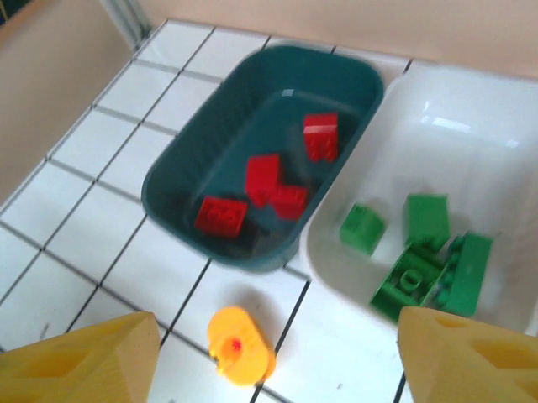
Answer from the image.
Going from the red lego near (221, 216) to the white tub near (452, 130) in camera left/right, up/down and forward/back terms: 235 millimetres right, 88 millimetres up and 9 millimetres forward.
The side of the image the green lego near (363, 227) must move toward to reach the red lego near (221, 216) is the left.
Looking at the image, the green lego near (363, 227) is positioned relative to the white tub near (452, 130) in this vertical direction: down.
